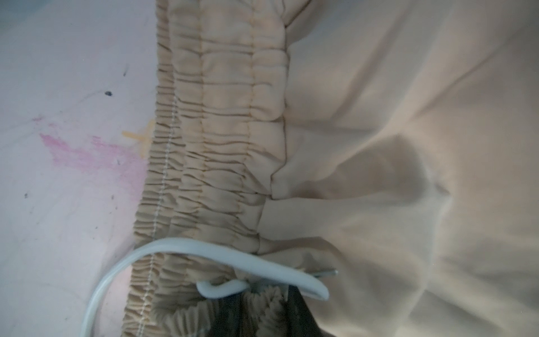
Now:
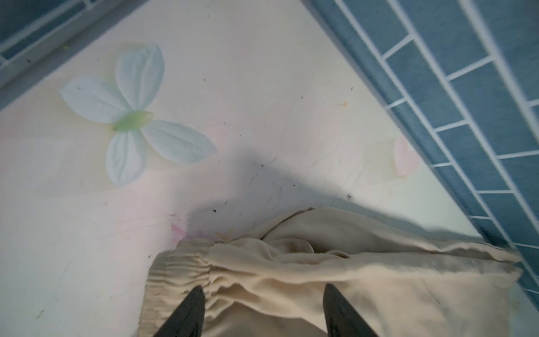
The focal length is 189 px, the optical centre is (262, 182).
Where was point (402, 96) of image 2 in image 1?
out of view
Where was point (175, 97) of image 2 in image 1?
out of view
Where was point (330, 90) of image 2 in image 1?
out of view
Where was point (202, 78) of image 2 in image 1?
out of view
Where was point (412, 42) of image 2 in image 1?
out of view
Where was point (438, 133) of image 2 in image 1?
out of view
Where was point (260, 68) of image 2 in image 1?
out of view
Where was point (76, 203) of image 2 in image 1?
out of view
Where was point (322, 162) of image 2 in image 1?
out of view
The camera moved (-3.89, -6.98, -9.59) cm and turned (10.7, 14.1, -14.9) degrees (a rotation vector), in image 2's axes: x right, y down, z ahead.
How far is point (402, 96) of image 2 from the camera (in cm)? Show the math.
In image 1: out of view, so can't triangulate
Depth by eye ≈ 25.3 cm
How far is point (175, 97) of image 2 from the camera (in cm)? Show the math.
In image 1: out of view, so can't triangulate
Depth by eye ≈ 17.5 cm
